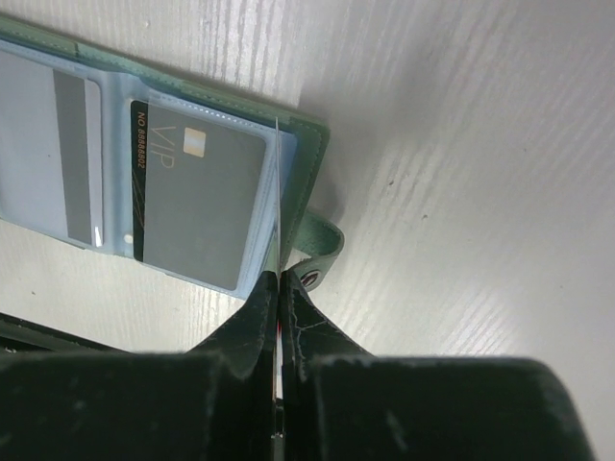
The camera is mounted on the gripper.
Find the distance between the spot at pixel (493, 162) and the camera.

approx. 15.4 centimetres

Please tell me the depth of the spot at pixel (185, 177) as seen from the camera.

approx. 17.1 centimetres

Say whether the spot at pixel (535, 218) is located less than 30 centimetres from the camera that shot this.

yes

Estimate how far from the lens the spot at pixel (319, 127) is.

approx. 15.6 centimetres

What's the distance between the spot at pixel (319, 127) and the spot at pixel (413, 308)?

approx. 10.1 centimetres

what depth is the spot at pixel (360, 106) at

approx. 15.0 centimetres

